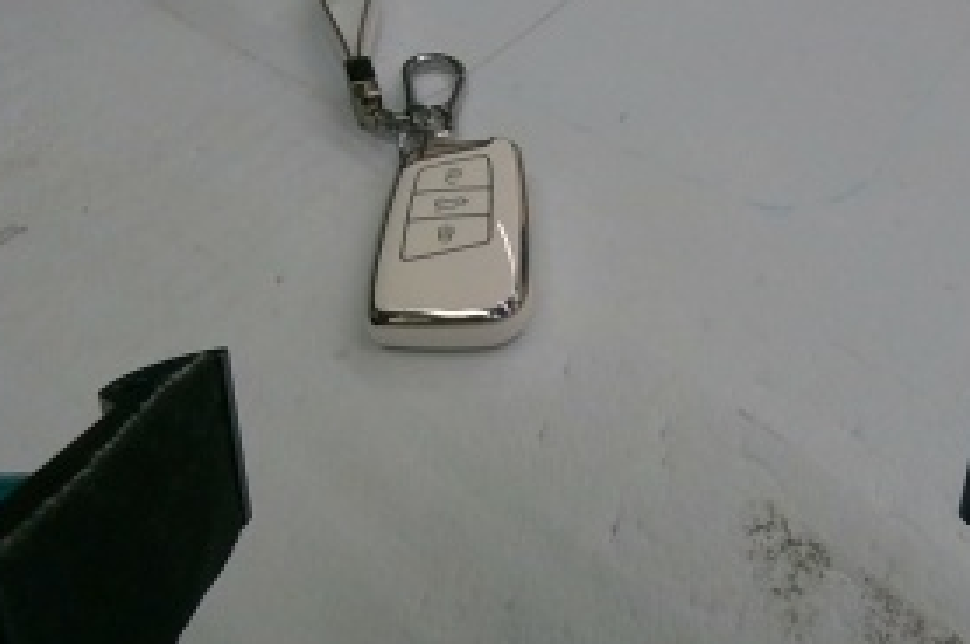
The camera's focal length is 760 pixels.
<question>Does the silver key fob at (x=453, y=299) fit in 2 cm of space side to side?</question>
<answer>No</answer>
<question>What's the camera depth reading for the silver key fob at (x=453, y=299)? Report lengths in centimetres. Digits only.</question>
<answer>18.1</answer>
